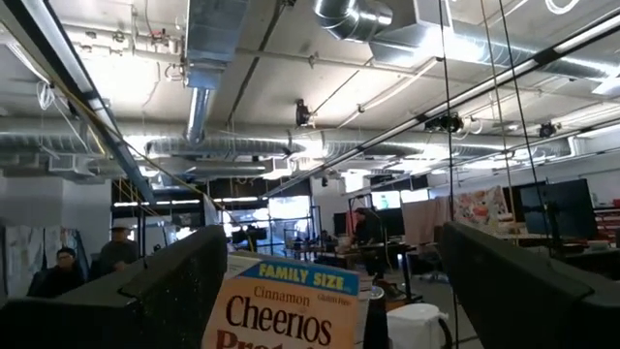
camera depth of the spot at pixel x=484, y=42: 8.4 feet
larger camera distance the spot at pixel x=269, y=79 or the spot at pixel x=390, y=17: the spot at pixel x=269, y=79
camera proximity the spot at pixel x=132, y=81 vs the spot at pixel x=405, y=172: the spot at pixel x=132, y=81
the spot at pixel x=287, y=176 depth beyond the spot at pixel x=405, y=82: 5.2 feet
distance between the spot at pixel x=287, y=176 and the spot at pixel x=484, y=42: 11.9 feet
